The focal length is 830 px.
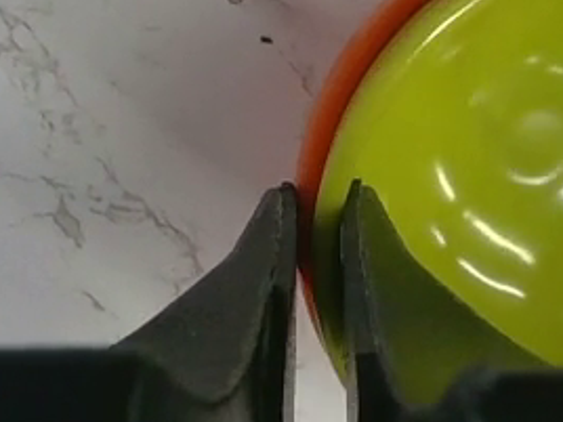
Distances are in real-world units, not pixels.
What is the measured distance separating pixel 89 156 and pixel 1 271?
36 millimetres

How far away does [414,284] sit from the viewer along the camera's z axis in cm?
9.9

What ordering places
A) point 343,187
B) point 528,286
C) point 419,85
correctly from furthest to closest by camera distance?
1. point 528,286
2. point 419,85
3. point 343,187

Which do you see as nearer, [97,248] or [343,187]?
[343,187]

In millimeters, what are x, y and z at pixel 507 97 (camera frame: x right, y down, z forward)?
(46, -23, 163)

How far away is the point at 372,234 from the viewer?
0.12m

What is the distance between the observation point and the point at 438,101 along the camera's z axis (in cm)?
15.9

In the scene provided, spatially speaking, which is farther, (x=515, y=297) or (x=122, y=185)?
(x=122, y=185)

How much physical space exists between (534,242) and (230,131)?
0.259ft

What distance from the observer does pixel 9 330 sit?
8.44 inches

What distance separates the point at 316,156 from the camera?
0.463 feet

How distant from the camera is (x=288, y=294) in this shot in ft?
0.36

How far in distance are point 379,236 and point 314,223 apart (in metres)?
0.02

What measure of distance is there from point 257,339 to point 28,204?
0.433 ft

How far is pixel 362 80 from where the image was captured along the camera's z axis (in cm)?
13.4

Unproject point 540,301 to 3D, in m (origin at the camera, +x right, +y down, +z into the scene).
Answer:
(0.055, 0.019, 0.176)

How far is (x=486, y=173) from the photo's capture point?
169mm

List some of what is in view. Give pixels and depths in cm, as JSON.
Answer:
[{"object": "orange-red bowl", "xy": [324, 122], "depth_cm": 14.1}]
